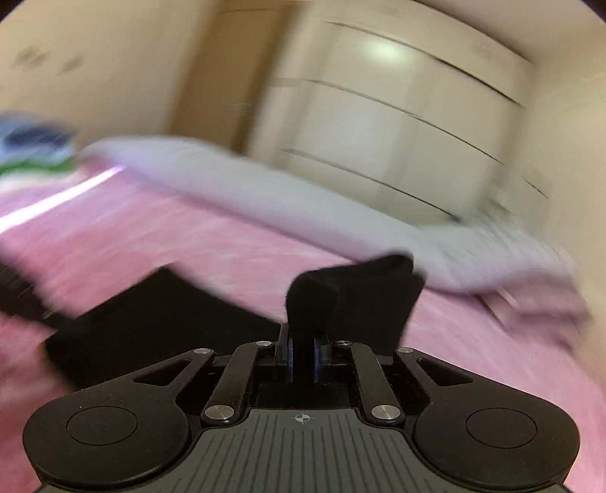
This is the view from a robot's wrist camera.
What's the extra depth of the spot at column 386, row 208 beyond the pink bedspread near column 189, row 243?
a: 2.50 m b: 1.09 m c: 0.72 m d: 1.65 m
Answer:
d
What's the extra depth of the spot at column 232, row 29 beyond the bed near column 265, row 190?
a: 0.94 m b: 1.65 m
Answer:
a
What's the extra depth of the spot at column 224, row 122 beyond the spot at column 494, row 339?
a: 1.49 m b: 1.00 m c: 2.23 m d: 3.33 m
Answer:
a
